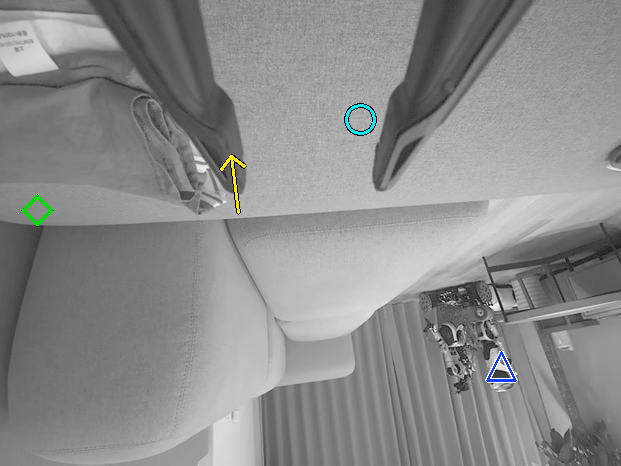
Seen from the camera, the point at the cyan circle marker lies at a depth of 10.5 inches.
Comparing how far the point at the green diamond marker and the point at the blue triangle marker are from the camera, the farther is the point at the blue triangle marker.
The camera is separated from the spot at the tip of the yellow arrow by 3.5 inches.
